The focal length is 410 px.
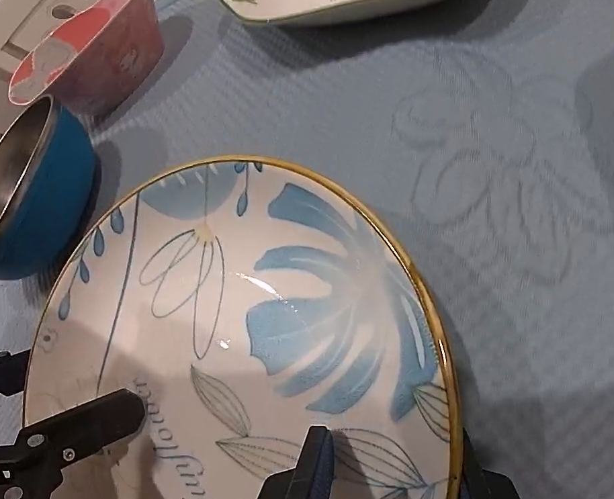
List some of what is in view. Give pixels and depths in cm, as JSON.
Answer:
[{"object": "pink bowl", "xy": [92, 54], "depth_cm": 21.8}, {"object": "blue steel-lined bowl", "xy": [31, 195], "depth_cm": 17.6}]

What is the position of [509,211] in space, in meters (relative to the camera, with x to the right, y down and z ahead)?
(0.065, -0.015, 0.124)

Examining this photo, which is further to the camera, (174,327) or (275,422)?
(174,327)

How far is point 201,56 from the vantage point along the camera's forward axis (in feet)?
0.807

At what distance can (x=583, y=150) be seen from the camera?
12.1cm

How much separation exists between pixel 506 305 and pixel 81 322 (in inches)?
6.75

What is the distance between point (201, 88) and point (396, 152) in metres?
0.137

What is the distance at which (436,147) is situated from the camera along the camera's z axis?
145mm

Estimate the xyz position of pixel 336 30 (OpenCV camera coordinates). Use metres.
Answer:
(0.011, -0.118, 0.199)

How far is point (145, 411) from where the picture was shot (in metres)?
0.145

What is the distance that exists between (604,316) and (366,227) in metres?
0.077

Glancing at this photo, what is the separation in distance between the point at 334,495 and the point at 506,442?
53 mm

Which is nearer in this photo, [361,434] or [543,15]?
[361,434]

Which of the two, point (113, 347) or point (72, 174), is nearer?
point (113, 347)

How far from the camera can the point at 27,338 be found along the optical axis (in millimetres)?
221

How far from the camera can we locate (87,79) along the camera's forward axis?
0.757 feet

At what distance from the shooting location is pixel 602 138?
0.120 meters

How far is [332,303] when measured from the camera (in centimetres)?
12.7
